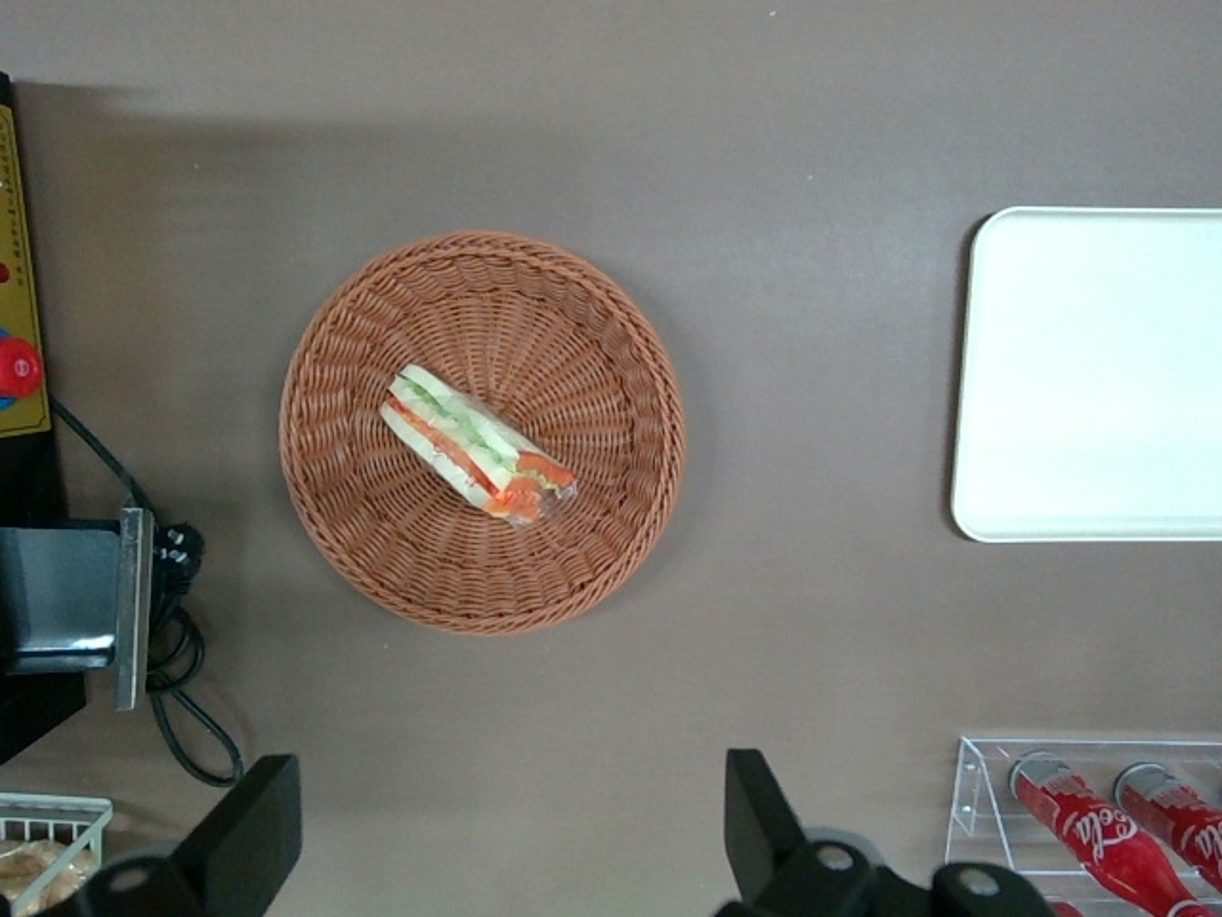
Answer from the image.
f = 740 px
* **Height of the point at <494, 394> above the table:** 0.016 m
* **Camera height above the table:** 0.589 m
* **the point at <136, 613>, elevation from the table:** 0.068 m
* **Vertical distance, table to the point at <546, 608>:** 0.050 m
